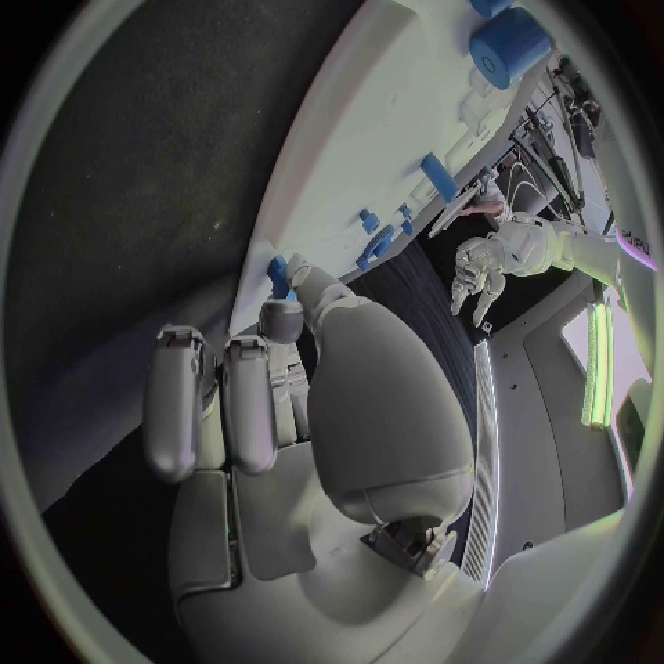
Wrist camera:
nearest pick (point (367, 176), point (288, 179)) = point (288, 179)
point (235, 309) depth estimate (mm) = 149
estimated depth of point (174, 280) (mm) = 79
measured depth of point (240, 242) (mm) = 100
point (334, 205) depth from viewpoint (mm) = 103
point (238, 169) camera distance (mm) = 63
